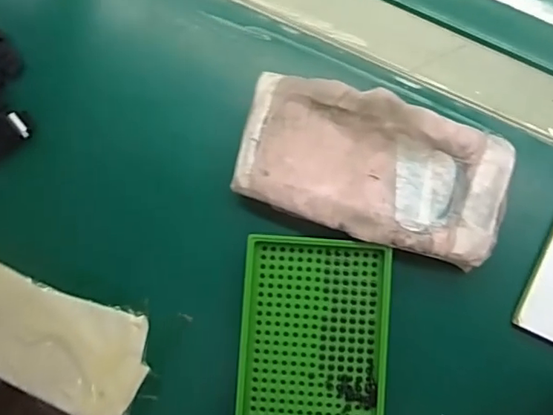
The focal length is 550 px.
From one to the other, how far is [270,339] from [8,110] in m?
0.232

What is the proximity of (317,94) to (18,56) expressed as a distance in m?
0.214

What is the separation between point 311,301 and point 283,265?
2.9 centimetres

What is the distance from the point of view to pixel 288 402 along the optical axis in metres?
0.353

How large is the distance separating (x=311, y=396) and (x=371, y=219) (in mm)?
120

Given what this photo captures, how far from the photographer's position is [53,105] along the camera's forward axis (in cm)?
38.5

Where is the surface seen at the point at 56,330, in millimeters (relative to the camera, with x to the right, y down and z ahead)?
(-145, 81, 378)

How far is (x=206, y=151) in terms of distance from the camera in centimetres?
37.6

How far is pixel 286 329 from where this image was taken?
0.356 metres

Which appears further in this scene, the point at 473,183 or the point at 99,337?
the point at 99,337

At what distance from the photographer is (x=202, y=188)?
14.81 inches

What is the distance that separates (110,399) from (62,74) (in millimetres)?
224

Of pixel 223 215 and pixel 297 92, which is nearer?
pixel 297 92

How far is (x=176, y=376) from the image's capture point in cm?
37.4

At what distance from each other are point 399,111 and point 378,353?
149 mm

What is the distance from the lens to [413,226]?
0.330m

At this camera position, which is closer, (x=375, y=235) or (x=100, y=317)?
(x=375, y=235)

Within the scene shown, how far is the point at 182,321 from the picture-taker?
0.372m

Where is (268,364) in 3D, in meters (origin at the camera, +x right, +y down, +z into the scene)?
(-0.004, 0.100, 0.356)

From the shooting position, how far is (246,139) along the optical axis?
0.340 meters

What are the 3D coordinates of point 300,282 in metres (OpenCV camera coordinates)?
(0.016, 0.048, 0.355)
